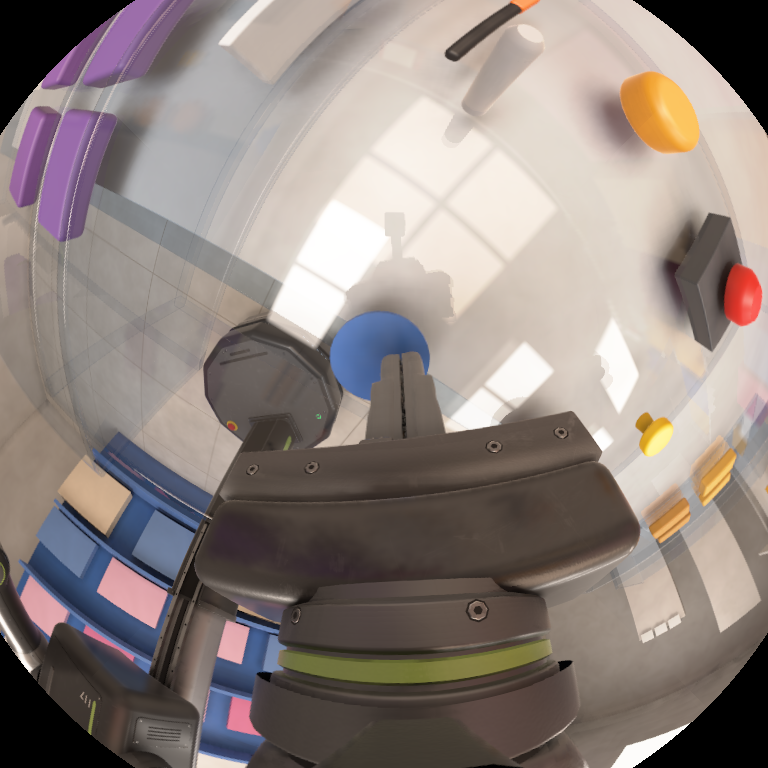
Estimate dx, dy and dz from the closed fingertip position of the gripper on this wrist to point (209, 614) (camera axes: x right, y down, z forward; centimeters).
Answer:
(-37.1, 48.5, 18.0)

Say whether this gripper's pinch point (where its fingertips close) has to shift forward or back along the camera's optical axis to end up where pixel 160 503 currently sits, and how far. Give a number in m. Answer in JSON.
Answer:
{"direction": "forward", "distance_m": 1.110}

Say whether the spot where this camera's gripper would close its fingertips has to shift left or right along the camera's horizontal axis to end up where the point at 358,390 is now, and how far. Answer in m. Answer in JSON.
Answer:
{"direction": "left", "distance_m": 0.029}

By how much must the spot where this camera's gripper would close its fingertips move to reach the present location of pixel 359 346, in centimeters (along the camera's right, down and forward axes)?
(-2.7, -1.5, 1.2)

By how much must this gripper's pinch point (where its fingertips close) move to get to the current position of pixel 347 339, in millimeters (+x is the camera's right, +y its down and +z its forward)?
(-34, -19, 9)

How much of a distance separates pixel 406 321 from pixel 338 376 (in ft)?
0.197

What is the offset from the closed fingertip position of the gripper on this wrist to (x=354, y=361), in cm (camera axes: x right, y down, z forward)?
(-3.1, -0.5, 1.8)

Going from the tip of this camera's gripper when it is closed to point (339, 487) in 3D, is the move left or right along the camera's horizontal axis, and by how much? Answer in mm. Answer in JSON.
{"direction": "left", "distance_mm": 22}

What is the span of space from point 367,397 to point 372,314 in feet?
0.201

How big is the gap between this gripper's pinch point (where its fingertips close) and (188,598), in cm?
66.2

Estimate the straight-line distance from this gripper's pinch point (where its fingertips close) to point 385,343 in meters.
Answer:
0.022

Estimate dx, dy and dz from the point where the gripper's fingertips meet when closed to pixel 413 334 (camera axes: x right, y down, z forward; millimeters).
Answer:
(7, -21, 6)

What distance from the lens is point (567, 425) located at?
0.067 m

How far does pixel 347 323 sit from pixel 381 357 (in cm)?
3.1

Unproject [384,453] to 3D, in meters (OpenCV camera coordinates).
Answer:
(0.000, 0.019, 0.074)

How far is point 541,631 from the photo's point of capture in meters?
0.029

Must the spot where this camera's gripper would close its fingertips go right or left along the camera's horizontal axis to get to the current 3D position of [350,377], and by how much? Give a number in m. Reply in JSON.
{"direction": "left", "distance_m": 0.034}

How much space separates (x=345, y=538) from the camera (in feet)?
0.172

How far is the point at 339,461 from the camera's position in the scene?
7.4 centimetres

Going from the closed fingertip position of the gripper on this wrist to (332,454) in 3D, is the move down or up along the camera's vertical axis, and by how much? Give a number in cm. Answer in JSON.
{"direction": "down", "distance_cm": 3.0}
